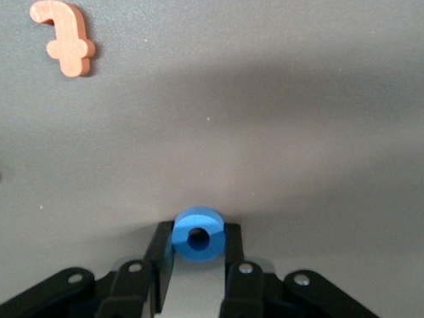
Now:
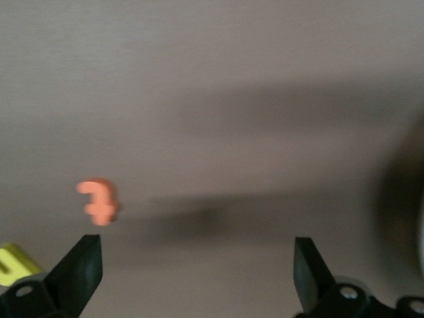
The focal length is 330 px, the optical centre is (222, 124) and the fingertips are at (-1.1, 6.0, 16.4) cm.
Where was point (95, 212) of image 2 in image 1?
[61, 54]
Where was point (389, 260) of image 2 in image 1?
out of view
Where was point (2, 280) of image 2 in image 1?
out of view
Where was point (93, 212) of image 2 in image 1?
[57, 55]
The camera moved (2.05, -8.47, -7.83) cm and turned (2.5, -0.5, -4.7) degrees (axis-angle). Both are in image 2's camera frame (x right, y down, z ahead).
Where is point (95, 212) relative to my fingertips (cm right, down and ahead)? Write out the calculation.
In image 1: (61, 54)
Lens distortion: small
With the camera's turn undone = (61, 54) rotated by (-2.5, 0.5, 4.7) degrees = (72, 57)
Shift in y = 57 - 212 = -155 px
Pixels from centre = 57 - 124 = -67 px
Depth = (focal length × move down - pixels from centre × move ahead) / shift = (330 × (-8.47) - (-67) × (-7.83)) / (-155) = (-2795.1 - 524.61) / (-155) = -3319.71 / (-155) = 21.4 cm
Right of the camera = (x - centre x) × depth / focal length = (95 - 222) × 21.4 / 330 = -8.2 cm
Down from the camera = (y - centre y) × depth / focal length = (212 - 124) × 21.4 / 330 = 5.7 cm
Offset = (right, down, depth) - fingertips = (-8.2, 5.7, 21.4) - (-1.1, 6.0, 16.4) = (-7.1, -0.3, 5.0) cm
Between the fingers? no
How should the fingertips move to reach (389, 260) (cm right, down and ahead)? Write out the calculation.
In image 1: out of view, so can't triangulate
Depth by eye ≈ 21.8 cm
Right of the camera ≈ 11.2 cm
Down from the camera ≈ 9.1 cm
Offset = (right, down, depth) - fingertips = (11.2, 9.1, 21.8) - (-1.1, 6.0, 16.4) = (12.3, 3.1, 5.4) cm
Between the fingers? no
